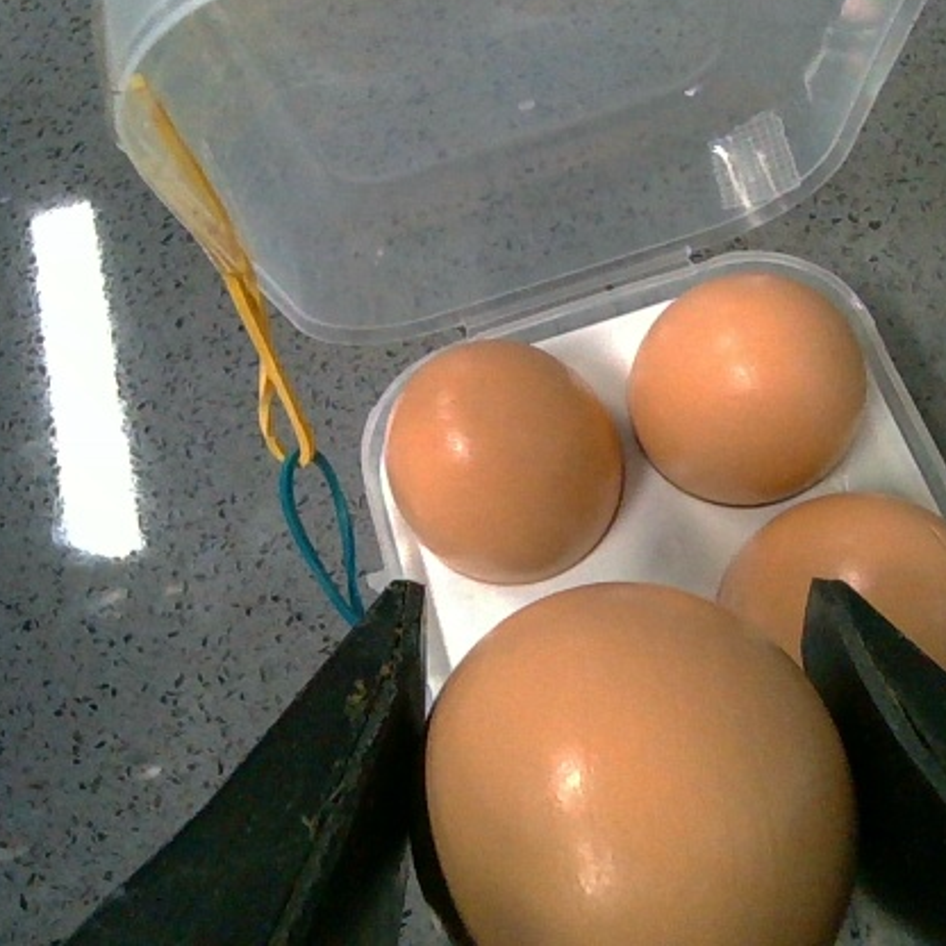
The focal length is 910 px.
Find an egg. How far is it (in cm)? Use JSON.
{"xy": [640, 774], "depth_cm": 7.2}
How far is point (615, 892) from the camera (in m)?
0.069
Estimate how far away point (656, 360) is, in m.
0.159
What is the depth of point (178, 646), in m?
0.202
